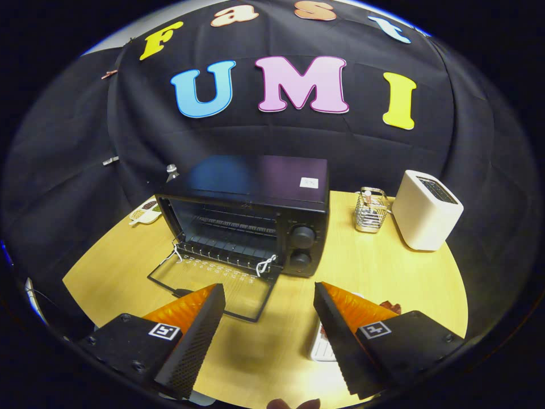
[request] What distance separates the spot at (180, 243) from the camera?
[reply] 0.416 m.
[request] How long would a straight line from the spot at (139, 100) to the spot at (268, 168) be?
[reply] 0.949 m.
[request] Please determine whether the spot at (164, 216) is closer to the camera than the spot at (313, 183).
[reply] Nope.
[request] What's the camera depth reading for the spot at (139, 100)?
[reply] 0.650 m.
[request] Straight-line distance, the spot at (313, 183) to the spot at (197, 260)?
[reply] 0.333 m.
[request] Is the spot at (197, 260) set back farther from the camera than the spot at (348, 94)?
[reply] Nope.
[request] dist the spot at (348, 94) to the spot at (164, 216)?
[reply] 0.754 m.
